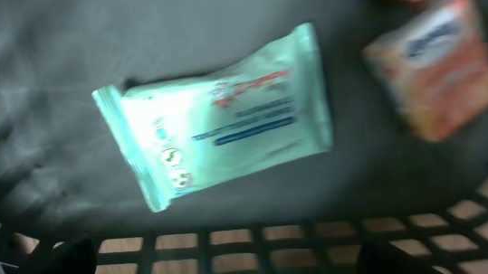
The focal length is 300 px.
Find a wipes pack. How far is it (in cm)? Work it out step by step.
Position in the image: (208, 128)
Edges: (122, 152), (323, 88)
Size in pixels = √((323 − 122)² + (152 − 88)²) = 211 px
Actual size ≈ 13.1 cm
Distance = focal length × actual size / size in pixels = 300 × 13.1 / 211 = 18.6 cm
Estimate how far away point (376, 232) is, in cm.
20.9
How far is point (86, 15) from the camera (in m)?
0.166
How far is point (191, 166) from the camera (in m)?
0.179
